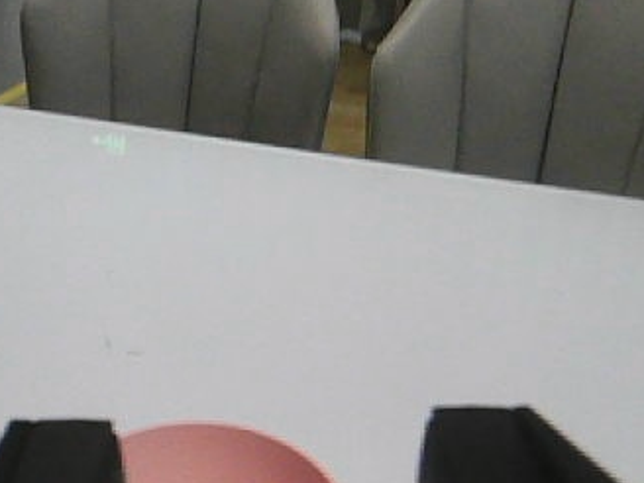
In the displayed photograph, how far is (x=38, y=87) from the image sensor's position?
1.399 metres

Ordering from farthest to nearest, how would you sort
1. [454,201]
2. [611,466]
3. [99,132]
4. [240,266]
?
[99,132], [454,201], [240,266], [611,466]

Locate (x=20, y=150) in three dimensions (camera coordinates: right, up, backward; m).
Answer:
(-0.288, 0.087, -0.904)

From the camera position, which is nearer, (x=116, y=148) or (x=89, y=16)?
(x=116, y=148)

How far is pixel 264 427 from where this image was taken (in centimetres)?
56.7

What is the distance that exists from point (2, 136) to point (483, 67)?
26.35 inches

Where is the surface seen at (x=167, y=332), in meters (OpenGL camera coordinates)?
(-0.104, -0.062, -0.647)

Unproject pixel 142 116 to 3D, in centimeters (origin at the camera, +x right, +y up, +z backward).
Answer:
(-27.6, 19.2, -146.8)

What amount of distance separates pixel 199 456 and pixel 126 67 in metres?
1.071

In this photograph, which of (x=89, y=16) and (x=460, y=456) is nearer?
(x=460, y=456)

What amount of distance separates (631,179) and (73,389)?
914 millimetres

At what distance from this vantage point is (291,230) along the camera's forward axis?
2.613ft

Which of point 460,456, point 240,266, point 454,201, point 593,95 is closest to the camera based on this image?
point 460,456

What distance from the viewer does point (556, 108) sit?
4.366 feet

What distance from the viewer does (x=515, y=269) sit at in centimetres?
76.8

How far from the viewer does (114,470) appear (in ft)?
0.330

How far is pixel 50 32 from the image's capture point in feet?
4.485

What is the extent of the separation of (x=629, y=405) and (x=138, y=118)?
3.324 feet

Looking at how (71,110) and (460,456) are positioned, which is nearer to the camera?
(460,456)

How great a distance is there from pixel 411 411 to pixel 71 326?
23.1 cm

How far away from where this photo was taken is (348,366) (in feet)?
2.069

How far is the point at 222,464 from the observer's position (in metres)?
0.463

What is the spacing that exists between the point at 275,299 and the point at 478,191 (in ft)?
0.923
